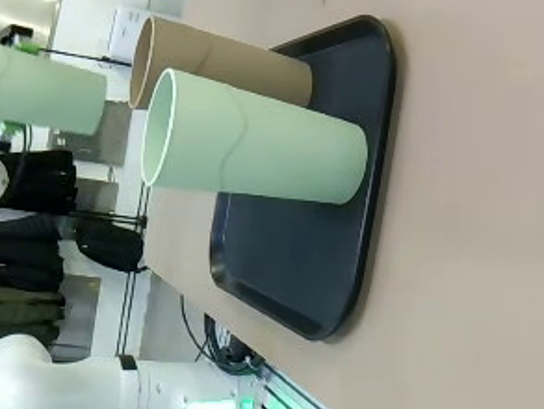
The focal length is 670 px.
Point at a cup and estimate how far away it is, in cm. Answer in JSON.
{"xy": [216, 136], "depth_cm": 45.3}
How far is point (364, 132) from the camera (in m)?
0.506
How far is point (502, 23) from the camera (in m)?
0.362
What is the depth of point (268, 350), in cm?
64.0
